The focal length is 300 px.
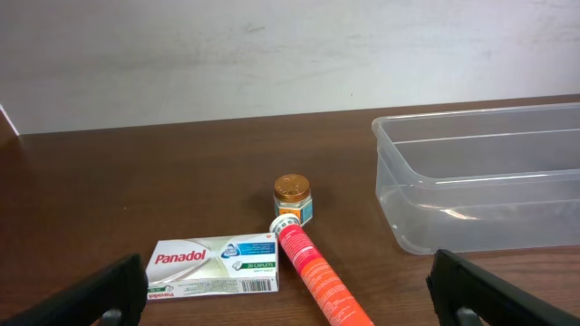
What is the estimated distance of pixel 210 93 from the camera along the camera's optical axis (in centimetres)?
59.9

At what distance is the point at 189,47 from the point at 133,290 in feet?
1.802

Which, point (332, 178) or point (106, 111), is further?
point (106, 111)

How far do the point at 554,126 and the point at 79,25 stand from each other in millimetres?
749

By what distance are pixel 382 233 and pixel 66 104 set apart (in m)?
0.657

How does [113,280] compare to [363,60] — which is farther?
[363,60]

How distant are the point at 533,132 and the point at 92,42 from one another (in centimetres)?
71.3

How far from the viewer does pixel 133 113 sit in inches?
24.22

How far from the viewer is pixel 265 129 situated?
572mm

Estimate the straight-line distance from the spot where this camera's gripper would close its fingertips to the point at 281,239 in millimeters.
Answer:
202

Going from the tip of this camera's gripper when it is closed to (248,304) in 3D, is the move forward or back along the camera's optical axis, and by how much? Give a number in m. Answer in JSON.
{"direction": "forward", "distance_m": 0.166}

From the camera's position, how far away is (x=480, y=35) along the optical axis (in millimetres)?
560

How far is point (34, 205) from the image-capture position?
0.411m

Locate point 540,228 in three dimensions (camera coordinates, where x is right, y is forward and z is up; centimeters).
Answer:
(23.7, 27.5, -6.1)

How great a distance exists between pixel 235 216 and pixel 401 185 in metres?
0.203

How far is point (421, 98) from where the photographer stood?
0.620 metres

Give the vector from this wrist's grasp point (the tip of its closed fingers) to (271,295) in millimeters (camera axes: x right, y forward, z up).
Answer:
(-16, 172, -86)

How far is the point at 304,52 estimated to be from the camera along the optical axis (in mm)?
564

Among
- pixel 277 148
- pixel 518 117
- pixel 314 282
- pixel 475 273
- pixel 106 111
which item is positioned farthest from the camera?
pixel 106 111

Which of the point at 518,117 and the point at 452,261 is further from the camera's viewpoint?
the point at 518,117

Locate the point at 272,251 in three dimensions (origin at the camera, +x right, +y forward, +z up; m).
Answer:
(-0.016, 0.276, -0.082)

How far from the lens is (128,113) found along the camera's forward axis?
0.615m

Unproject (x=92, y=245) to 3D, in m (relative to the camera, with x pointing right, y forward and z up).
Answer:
(-0.227, 0.337, -0.094)

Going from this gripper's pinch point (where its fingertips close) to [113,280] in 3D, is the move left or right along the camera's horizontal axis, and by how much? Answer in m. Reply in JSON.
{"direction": "left", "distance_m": 0.046}

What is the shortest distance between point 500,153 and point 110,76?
671 millimetres

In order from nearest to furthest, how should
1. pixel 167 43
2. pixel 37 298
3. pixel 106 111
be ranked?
pixel 37 298 < pixel 167 43 < pixel 106 111

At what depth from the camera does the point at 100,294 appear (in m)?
0.073
